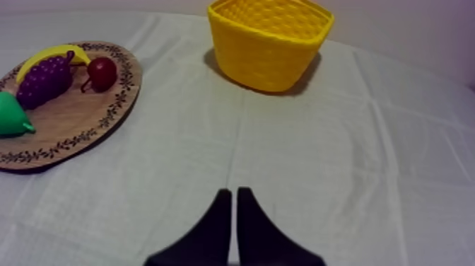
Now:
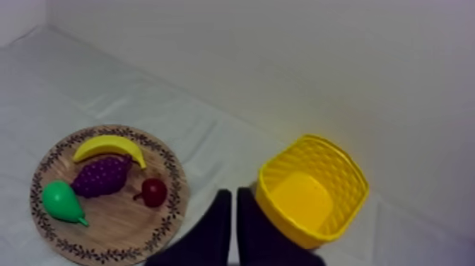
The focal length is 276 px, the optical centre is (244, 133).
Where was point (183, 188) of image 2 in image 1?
[134, 65]
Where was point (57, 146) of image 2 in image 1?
[0, 81]
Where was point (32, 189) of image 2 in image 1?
out of view
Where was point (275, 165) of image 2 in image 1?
[225, 12]
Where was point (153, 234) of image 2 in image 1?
[108, 111]
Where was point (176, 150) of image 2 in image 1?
[122, 45]
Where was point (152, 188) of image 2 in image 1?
[98, 67]
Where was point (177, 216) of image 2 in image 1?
[132, 87]
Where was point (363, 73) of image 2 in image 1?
out of view
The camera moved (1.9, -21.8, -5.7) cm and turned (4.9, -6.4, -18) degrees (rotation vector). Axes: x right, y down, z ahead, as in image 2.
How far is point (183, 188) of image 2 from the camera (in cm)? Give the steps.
Same point in image 1: (134, 65)
Lens distortion: too large to triangulate
Depth ~ 49.4 cm
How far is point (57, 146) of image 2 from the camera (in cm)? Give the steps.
Same point in image 1: (0, 81)
Lens distortion: too large to triangulate
Depth ~ 47.1 cm
